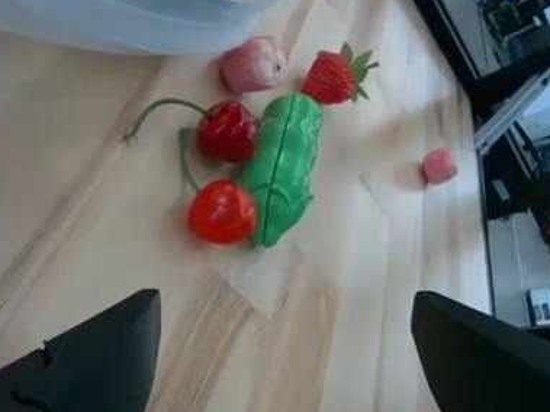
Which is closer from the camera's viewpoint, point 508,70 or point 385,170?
point 385,170

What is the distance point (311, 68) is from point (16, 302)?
0.738 ft

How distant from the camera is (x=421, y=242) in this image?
1.228 feet

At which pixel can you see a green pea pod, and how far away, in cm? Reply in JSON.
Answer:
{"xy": [285, 166], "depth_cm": 20.6}

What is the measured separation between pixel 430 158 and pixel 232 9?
31.0 cm

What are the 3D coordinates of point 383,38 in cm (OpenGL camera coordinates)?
(11.0, 17.0, -49.2)

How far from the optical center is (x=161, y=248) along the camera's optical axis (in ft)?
0.564

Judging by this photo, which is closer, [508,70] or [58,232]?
[58,232]

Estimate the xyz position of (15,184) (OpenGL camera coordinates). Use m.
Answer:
(-0.078, 0.006, -0.137)

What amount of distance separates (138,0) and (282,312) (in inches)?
5.51

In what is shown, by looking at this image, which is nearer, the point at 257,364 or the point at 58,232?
the point at 58,232

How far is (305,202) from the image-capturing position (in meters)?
0.212

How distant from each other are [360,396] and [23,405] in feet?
0.692

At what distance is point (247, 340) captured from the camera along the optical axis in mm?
190

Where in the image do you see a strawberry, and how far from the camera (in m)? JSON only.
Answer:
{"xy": [337, 74], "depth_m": 0.290}

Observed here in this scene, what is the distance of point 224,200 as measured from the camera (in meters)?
0.176

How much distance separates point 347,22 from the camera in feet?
1.388

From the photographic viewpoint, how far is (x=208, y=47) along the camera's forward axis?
16.2 centimetres

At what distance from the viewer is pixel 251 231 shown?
0.603 ft
